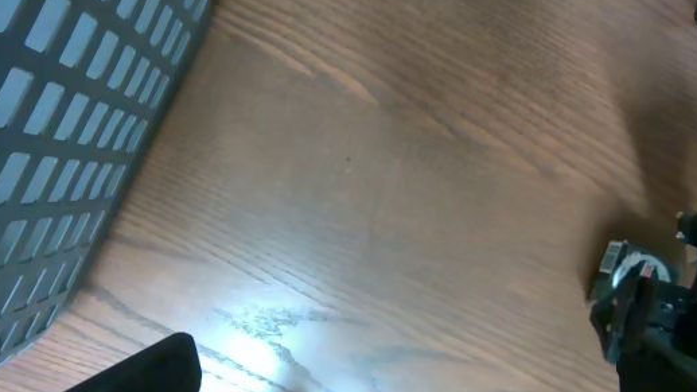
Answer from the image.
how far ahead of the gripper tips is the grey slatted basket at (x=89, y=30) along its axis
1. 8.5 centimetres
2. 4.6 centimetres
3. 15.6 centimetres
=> 3. 15.6 centimetres
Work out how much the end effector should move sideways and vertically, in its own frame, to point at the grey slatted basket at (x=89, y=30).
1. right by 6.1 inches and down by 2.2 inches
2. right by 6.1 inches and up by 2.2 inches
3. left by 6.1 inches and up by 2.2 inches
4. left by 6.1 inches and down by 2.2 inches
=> 3. left by 6.1 inches and up by 2.2 inches
